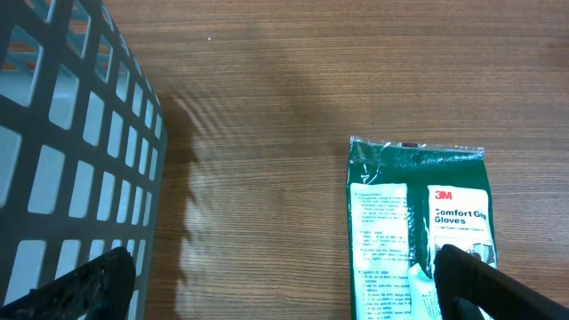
Which way must you shift to be aligned with the dark grid-walled basket at (x=84, y=139): left or right?

left

How far does the TCP still need to travel forward to reach the level of the dark grid-walled basket at (x=84, y=139), in m? Just the number.

0.063

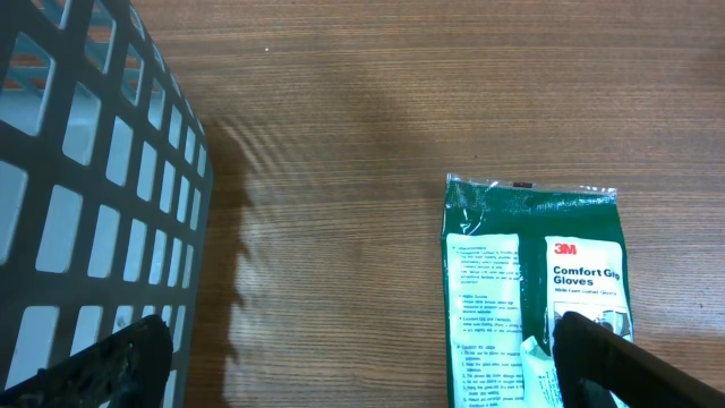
Which way must you shift to be aligned with the dark grid-walled basket at (x=107, y=166): left or right?

left

How far does the TCP still need to travel forward to reach the level of the packet at (x=532, y=238), in m? Just the number.

0.161

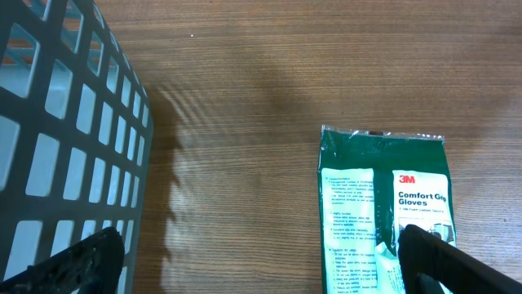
Which way must you shift to be aligned with the dark grid-walled basket at (x=77, y=126): left or right?

left

How far does the TCP still need to travel forward to reach the level of the dark grid-walled basket at (x=77, y=126), in m? Just the number.

0.063

